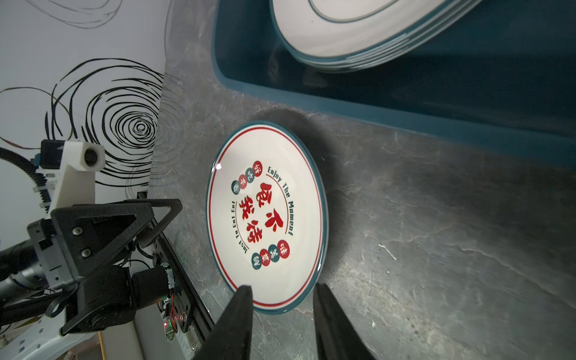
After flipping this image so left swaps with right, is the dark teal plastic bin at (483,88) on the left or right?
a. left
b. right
a. left
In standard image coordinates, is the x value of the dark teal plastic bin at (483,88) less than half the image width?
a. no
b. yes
a. no
